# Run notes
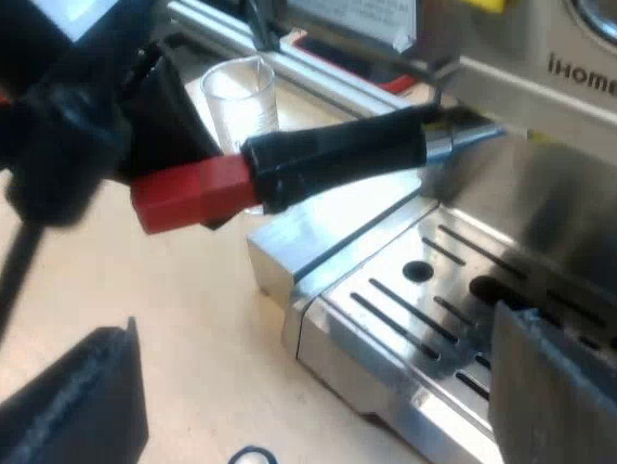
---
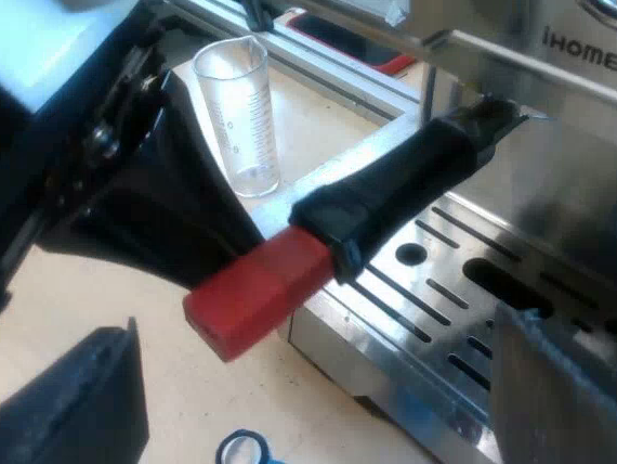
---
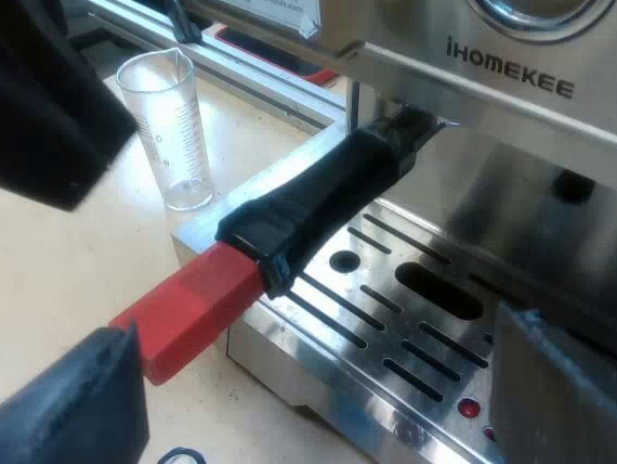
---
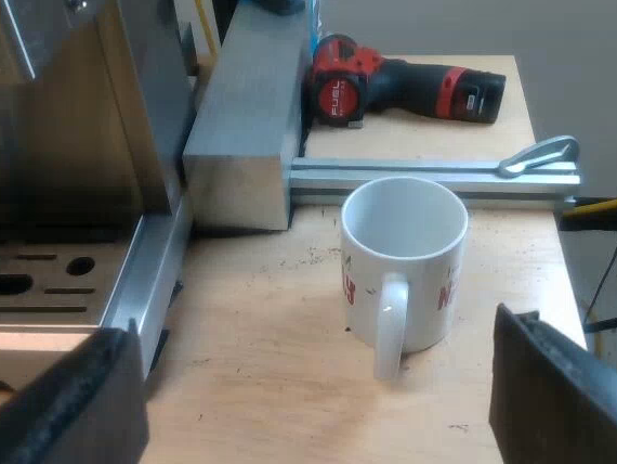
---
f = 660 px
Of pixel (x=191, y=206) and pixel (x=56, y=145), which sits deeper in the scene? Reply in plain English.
Looking at pixel (x=191, y=206) and pixel (x=56, y=145), the one further back is pixel (x=191, y=206).
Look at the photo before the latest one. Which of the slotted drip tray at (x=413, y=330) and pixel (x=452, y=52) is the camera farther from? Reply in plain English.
Between the slotted drip tray at (x=413, y=330) and pixel (x=452, y=52), the object deeper in the scene is the slotted drip tray at (x=413, y=330).
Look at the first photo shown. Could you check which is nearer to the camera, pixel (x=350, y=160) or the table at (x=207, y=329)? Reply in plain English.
Between the table at (x=207, y=329) and pixel (x=350, y=160), the nearer to the camera turns out to be pixel (x=350, y=160).
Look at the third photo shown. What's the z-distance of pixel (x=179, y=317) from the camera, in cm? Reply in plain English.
The camera is separated from pixel (x=179, y=317) by 24.9 cm.
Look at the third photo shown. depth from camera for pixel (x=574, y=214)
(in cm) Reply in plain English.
Looking through the camera, pixel (x=574, y=214) is about 33.3 cm away.
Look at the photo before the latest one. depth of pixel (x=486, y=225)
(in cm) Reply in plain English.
The range from the camera to pixel (x=486, y=225) is 37.9 cm.
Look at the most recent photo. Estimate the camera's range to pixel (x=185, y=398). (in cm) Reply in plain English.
The depth of pixel (x=185, y=398) is 44.3 cm.
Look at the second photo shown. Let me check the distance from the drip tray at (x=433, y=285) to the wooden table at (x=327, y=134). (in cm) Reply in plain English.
The straight-line distance between the drip tray at (x=433, y=285) and the wooden table at (x=327, y=134) is 24.1 cm.
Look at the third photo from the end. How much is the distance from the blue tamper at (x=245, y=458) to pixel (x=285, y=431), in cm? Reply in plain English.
The blue tamper at (x=245, y=458) and pixel (x=285, y=431) are 7.4 cm apart.
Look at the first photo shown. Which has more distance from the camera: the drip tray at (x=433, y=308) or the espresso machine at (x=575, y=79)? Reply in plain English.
Between the espresso machine at (x=575, y=79) and the drip tray at (x=433, y=308), the one lying at greater depth is the drip tray.
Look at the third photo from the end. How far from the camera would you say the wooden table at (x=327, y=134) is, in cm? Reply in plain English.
Seen from the camera, the wooden table at (x=327, y=134) lies at a depth of 58.0 cm.
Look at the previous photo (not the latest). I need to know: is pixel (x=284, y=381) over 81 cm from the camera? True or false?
false
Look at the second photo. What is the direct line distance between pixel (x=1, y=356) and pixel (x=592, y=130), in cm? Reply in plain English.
Pixel (x=592, y=130) lies at a distance from pixel (x=1, y=356) of about 39.7 cm.
